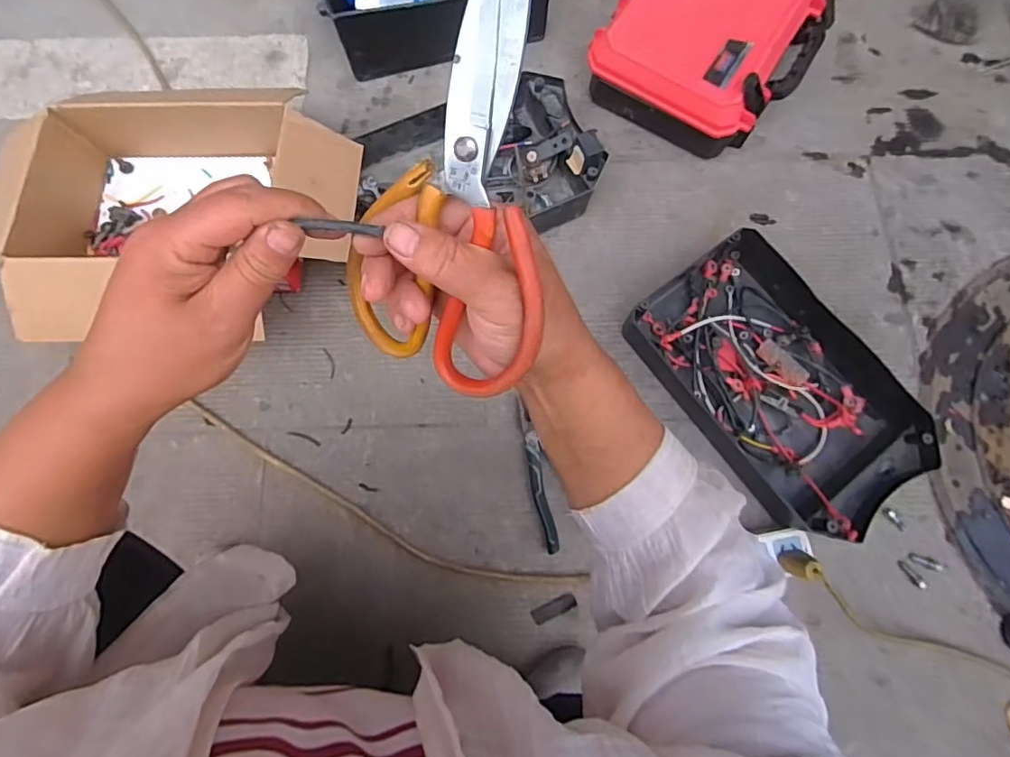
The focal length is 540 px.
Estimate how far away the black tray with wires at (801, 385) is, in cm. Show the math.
Edge pixels: (641, 301), (861, 543)
True size ~ 42.5 cm
Size in pixels = sqrt((861 - 641)**2 + (543 - 301)**2) = 327 px
Distance = focal length * true size / size in pixels = 540 * 42.5 / 327 = 70.2 cm
